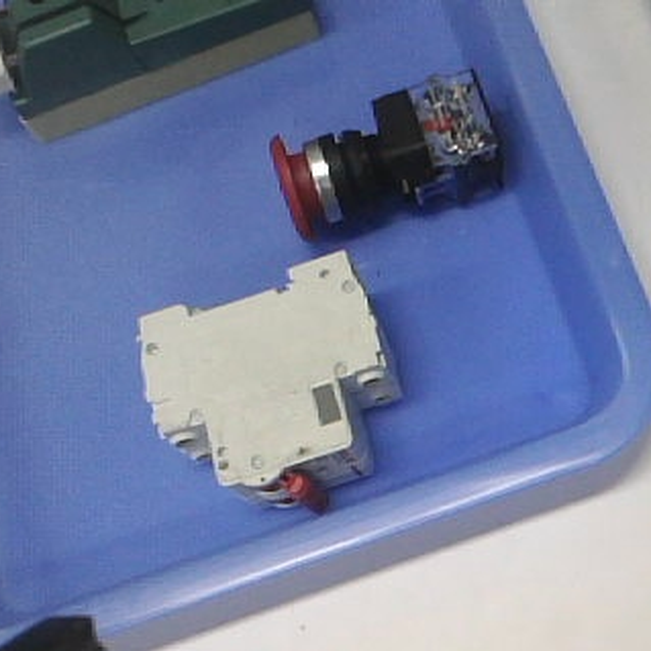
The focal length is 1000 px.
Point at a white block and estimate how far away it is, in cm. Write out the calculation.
Location: (264, 386)
Opposite edges: (157, 430), (387, 353)
Size in the image = sqrt((387 - 157)^2 + (430 - 353)^2) = 243 px
True size ≈ 7.6 cm
Depth = focal length * true size / size in the image = 1000 * 7.6 / 243 = 31.3 cm
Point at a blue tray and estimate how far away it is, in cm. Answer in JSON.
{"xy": [623, 386], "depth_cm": 30.7}
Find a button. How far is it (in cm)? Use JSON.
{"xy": [386, 156], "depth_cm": 34.1}
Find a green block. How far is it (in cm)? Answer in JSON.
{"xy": [152, 49], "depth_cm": 36.9}
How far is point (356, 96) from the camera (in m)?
0.382
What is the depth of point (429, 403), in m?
0.344
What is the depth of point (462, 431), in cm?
33.9
